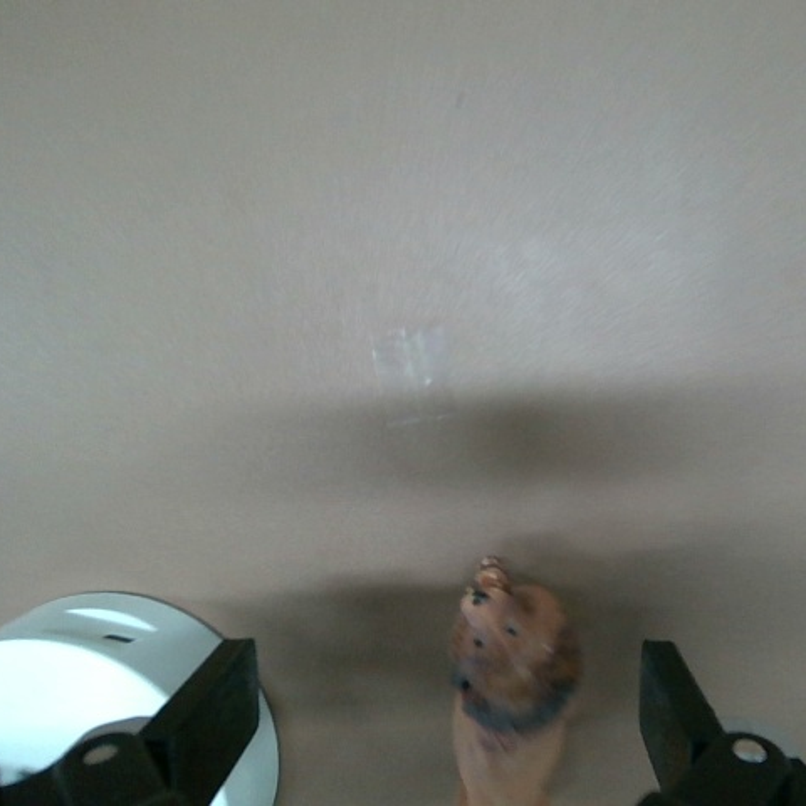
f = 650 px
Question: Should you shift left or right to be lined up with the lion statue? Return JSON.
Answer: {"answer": "right"}

